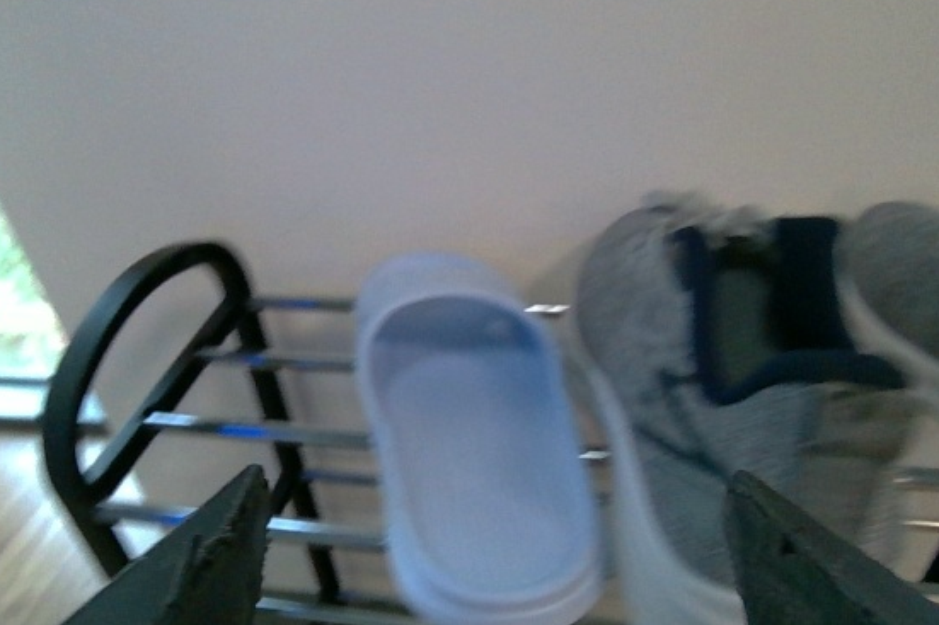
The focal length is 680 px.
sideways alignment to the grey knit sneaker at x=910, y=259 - 21.3 cm right
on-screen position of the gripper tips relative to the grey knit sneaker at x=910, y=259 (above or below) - Below
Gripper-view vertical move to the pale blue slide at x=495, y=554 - Down
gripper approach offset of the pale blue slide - 9.8 cm
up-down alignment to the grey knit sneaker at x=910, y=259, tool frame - 5.9 cm down
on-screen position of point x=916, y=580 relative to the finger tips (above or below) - Below
